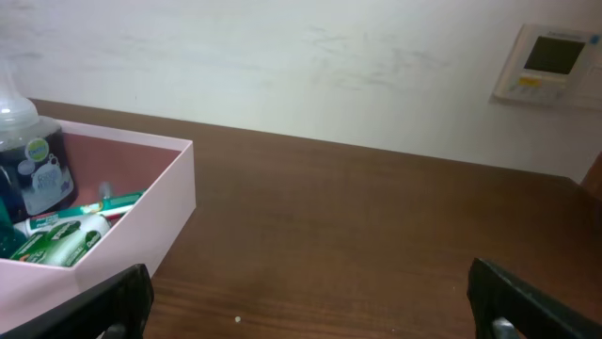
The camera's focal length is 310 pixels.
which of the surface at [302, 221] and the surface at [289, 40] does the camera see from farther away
the surface at [289, 40]

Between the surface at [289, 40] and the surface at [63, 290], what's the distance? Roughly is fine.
roughly 486 mm

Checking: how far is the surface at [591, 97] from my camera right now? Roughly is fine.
roughly 551 mm

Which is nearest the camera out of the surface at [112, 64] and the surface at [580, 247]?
the surface at [580, 247]

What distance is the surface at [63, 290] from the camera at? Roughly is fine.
roughly 184 mm

